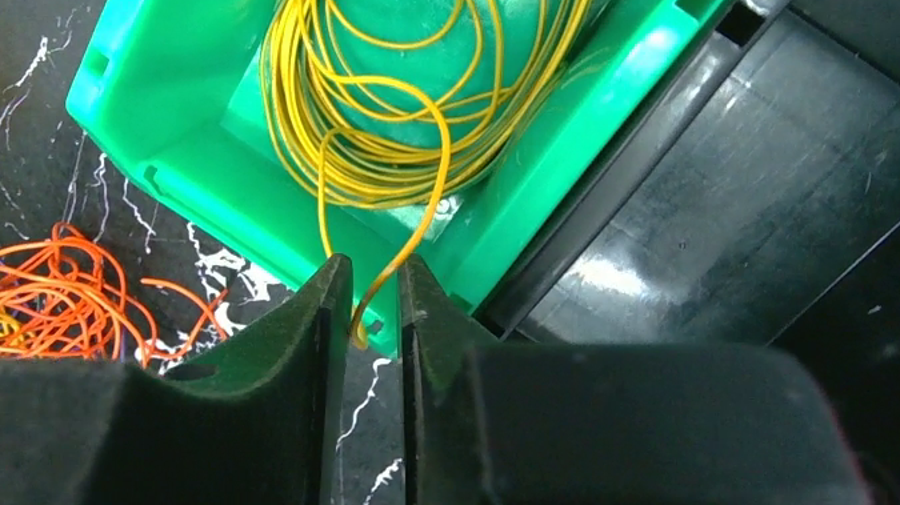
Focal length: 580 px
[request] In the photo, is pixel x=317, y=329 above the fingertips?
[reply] no
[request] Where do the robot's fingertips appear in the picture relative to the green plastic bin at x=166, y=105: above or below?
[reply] below
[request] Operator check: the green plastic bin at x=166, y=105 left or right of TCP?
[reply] left
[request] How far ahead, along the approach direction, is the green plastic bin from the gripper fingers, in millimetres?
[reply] approx. 59 millimetres
